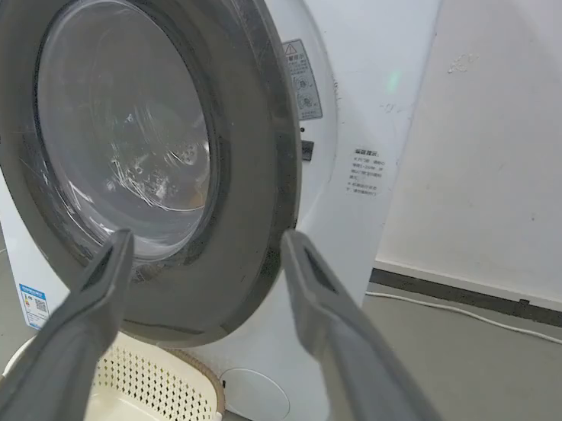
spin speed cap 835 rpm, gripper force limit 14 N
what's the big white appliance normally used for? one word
Laundry
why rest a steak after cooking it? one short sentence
Resting helps the meat hold on to its juices when you cut it.
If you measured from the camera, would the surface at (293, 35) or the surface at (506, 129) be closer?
The surface at (293, 35)
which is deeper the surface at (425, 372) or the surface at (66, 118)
The surface at (425, 372)
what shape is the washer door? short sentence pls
The washer door is round.
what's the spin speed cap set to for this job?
835 rpm
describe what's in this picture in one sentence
A gripper's two grey fingers are in front of a white front-loading washing machine with its round door, with a cream plastic basket below and a white cable on the floor to the right.
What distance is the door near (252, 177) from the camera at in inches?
Roughly 11.9 inches
